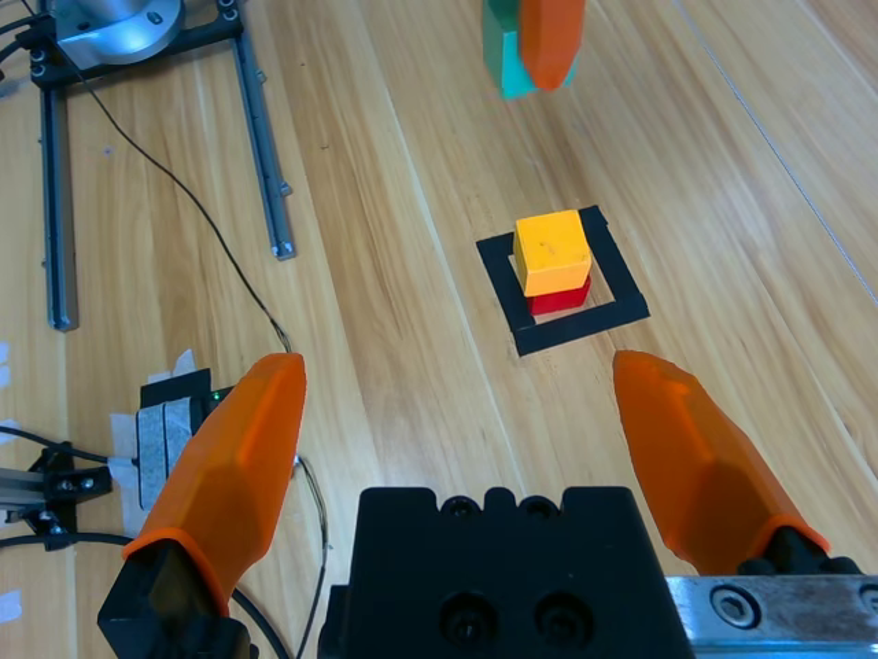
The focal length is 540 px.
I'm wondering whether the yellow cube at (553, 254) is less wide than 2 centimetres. no
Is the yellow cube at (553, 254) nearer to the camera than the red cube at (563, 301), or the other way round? the yellow cube
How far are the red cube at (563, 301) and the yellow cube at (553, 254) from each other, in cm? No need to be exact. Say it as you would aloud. six centimetres
